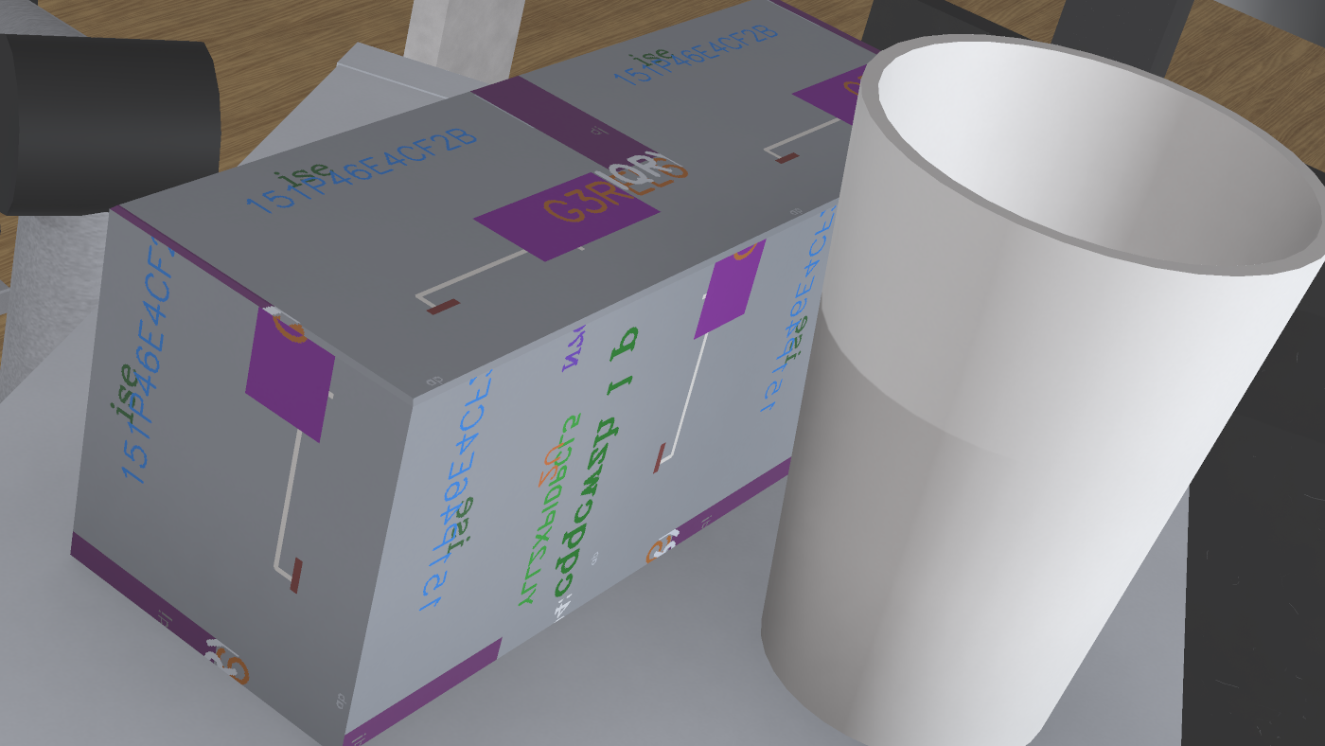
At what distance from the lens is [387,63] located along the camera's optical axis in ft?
1.951

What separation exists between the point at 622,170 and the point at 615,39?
3985 millimetres

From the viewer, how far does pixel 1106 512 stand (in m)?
0.365

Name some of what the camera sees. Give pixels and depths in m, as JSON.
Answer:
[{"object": "cup", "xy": [1015, 374], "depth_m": 0.347}]

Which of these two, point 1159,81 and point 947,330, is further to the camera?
point 1159,81

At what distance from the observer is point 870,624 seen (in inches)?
15.20

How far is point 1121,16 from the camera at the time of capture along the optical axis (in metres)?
4.257

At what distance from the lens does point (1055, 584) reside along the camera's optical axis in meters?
0.374

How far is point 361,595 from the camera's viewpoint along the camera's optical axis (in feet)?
1.142

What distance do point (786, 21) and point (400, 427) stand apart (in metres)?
0.194

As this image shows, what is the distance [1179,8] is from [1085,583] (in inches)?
158.90

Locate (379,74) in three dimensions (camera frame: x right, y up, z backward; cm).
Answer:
(-7.6, 8.1, -58.8)

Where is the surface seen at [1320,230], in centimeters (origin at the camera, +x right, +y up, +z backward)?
(10.8, 2.3, -35.8)

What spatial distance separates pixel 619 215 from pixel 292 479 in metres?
0.081

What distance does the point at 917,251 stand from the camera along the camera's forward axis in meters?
0.347

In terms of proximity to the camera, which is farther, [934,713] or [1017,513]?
[934,713]

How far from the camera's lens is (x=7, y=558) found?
0.389 meters

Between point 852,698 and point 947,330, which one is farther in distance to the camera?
point 852,698
